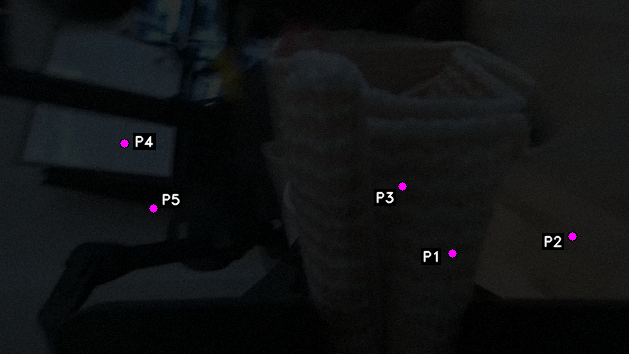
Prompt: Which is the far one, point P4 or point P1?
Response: point P4

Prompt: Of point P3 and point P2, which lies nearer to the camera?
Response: point P3

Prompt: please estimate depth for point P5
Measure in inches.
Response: 104 inches

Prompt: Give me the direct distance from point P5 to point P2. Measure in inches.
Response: 113 inches

